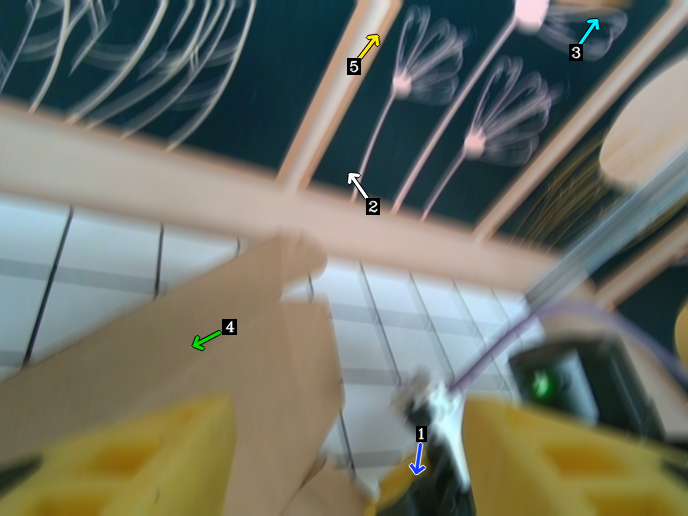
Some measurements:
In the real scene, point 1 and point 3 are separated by 0.529 m, point to point.
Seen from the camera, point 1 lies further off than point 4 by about 0.105 m.
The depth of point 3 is 0.490 m.
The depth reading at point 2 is 0.568 m.
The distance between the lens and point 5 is 0.444 m.
